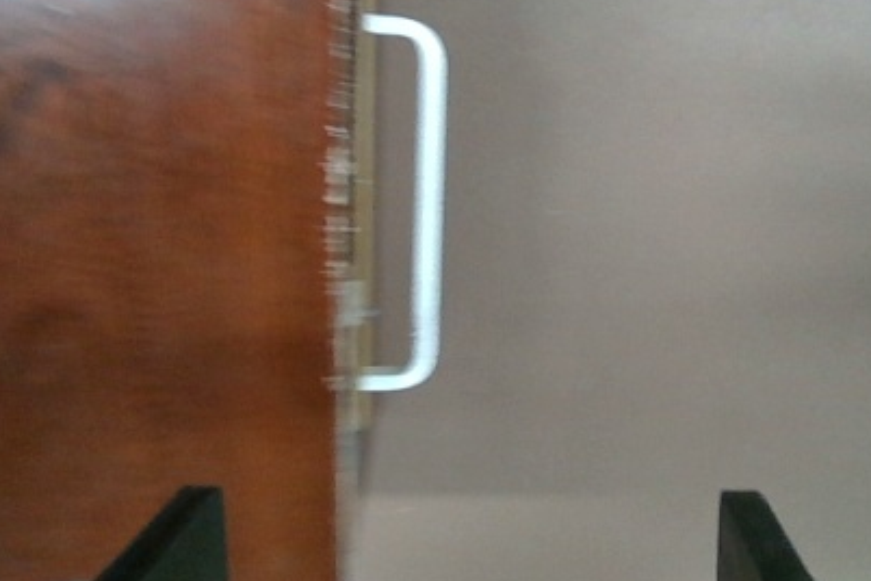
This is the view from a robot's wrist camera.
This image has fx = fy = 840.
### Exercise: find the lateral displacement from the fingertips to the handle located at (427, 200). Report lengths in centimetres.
5.1 cm left to line up with the handle located at (427, 200).

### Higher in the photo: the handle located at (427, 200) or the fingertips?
In the photo, the handle located at (427, 200) appears higher than the fingertips.

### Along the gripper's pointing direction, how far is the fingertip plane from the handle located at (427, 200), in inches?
That'd be 14.6 in.

